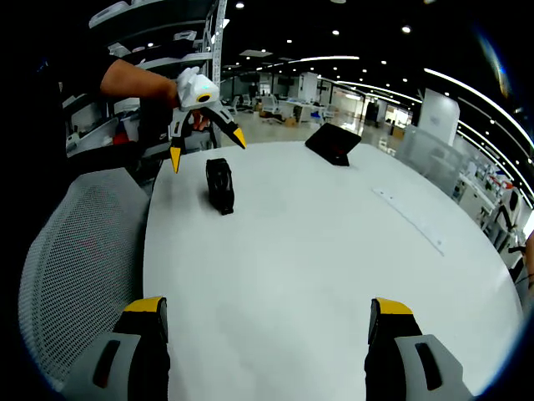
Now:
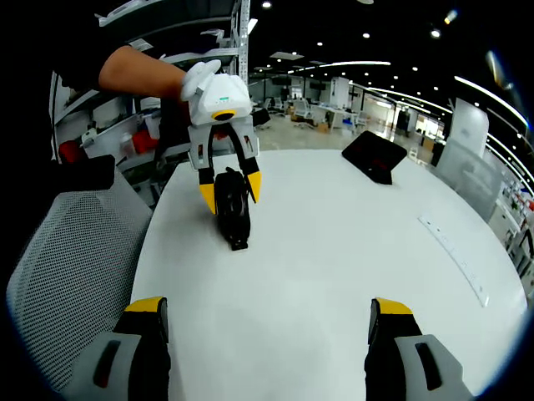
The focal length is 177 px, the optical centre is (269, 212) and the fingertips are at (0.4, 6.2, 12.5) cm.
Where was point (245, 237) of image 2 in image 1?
[230, 204]
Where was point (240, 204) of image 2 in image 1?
[227, 180]
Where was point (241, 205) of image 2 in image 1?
[227, 180]
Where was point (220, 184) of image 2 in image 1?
[211, 165]
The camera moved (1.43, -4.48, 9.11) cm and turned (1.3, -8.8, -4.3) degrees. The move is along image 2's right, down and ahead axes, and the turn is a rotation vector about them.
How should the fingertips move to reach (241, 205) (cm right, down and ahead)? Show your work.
Same point in image 1: (227, 180)
Lens distortion: too large to triangulate
Depth by eye ≈ 23.6 cm
Right of the camera = (x − centre x) × depth / focal length = (241 − 269) × 23.6 / 177 = -3.7 cm
Down from the camera = (y − centre y) × depth / focal length = (205 − 212) × 23.6 / 177 = -0.9 cm
From the fingertips = (right, down, depth) − fingertips = (-3.7, -0.9, 23.6) − (0.4, 6.2, 12.5) = (-4.1, -7.1, 11.1) cm
Is that point where the fingertips would close? no
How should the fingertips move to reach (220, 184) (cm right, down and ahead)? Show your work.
Same point in image 1: (211, 165)
Lens distortion: too large to triangulate
Depth by eye ≈ 23.6 cm
Right of the camera ≈ -6.7 cm
Down from the camera ≈ -3.9 cm
From the fingertips = (right, down, depth) − fingertips = (-6.7, -3.9, 23.6) − (0.4, 6.2, 12.5) = (-7.1, -10.1, 11.1) cm
Is that point where the fingertips would close? no
